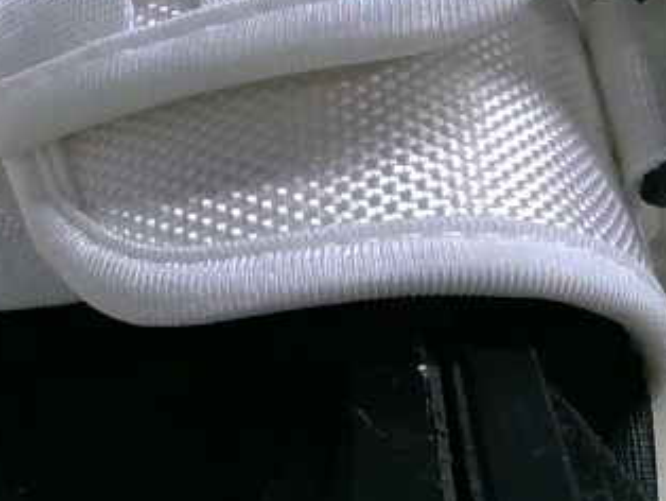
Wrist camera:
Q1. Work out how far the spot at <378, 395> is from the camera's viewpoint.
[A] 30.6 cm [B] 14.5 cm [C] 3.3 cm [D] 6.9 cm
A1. [D] 6.9 cm

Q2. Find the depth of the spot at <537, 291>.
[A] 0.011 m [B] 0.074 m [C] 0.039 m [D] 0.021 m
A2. [B] 0.074 m

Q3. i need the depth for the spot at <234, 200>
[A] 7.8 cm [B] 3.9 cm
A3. [A] 7.8 cm

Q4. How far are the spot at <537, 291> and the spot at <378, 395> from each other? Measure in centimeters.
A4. 1.7 cm

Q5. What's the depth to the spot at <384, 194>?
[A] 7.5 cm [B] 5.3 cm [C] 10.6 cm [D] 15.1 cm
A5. [A] 7.5 cm

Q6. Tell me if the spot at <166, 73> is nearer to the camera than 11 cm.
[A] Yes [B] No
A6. [A] Yes

